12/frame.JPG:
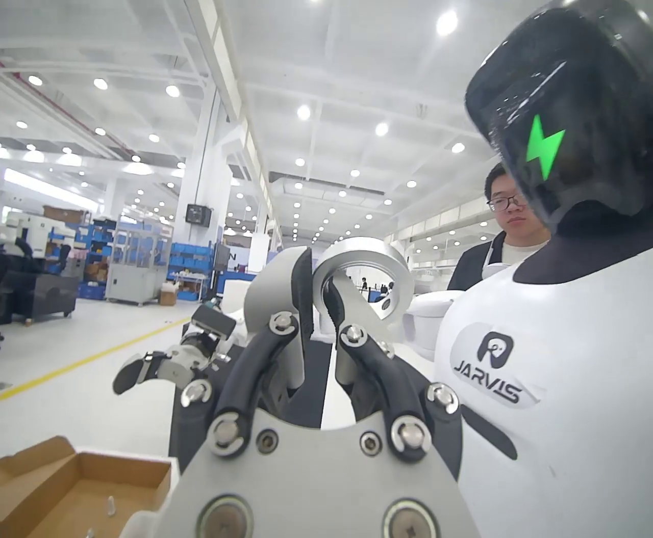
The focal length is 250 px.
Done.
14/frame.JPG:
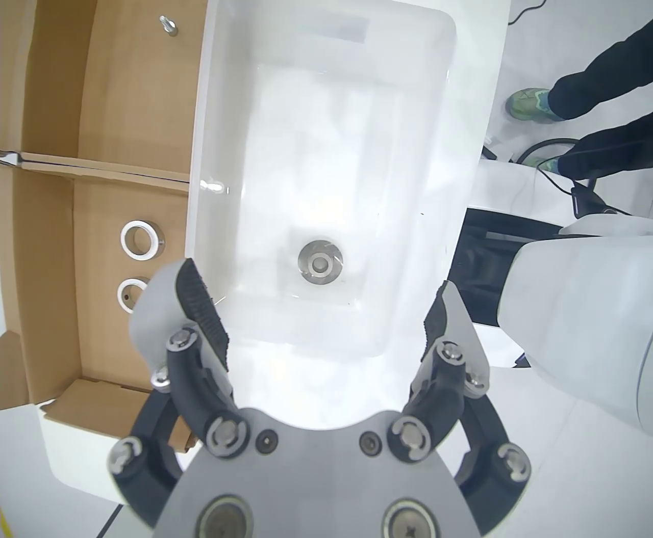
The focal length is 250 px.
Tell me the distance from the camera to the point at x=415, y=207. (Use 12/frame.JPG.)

I'd say 8.78 meters.

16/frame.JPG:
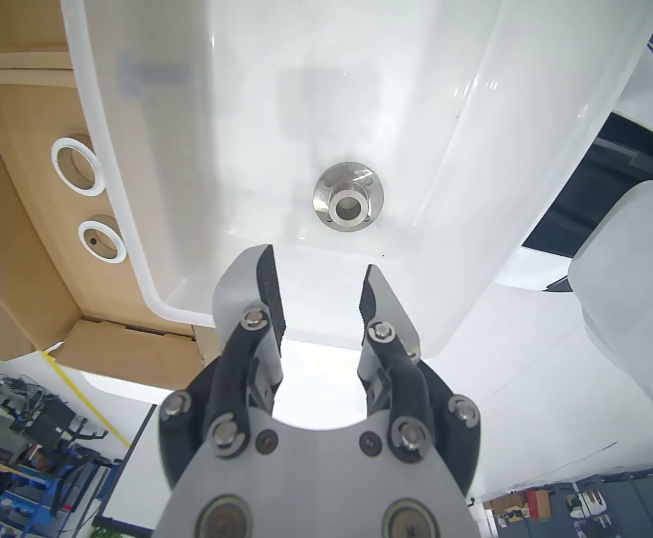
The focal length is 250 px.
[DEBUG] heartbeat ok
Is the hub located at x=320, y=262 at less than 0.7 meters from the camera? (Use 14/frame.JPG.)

Yes.

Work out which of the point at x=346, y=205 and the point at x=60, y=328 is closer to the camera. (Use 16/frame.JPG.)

That would be the point at x=346, y=205.

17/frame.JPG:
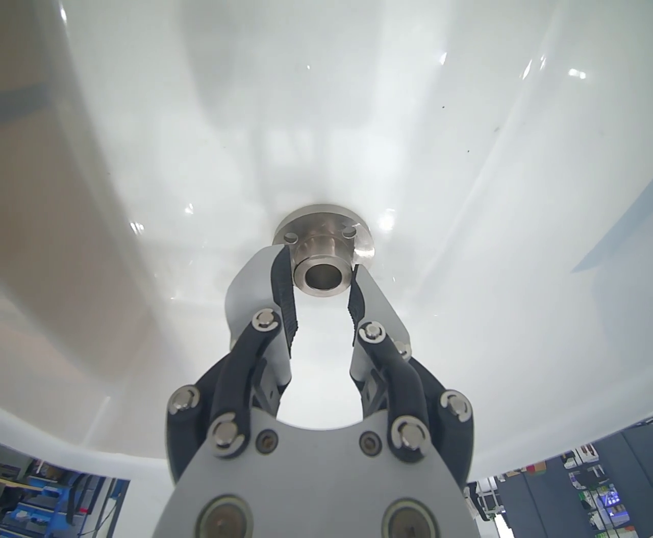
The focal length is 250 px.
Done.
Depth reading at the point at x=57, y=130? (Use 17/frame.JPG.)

I'd estimate 0.08 meters.

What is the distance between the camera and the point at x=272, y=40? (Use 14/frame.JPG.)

About 0.23 meters.

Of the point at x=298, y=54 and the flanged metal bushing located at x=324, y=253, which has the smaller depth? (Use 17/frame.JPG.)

The point at x=298, y=54 is closer to the camera.

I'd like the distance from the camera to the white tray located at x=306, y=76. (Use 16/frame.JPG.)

0.15 meters.

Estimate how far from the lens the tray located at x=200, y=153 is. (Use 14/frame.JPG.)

Its depth is about 0.20 meters.

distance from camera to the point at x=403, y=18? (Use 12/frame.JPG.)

Depth: 3.63 meters.

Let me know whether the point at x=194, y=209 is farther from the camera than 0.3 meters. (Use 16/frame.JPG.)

No.

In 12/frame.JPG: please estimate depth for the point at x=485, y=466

The depth is 0.20 meters.

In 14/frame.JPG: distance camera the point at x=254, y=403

Close to 0.35 meters.

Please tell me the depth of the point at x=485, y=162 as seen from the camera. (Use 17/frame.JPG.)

Roughly 0.11 meters from the viewpoint.

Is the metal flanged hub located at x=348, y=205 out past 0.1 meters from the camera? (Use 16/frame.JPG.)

Yes.

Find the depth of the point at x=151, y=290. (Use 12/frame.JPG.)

Approximately 5.90 meters.

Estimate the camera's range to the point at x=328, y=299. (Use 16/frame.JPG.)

The point at x=328, y=299 sits about 0.20 meters away.

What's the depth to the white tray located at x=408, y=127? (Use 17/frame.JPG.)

About 0.10 meters from the camera.

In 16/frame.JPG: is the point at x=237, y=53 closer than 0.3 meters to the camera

Yes.

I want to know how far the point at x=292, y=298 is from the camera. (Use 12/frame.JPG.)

Depth: 0.10 meters.

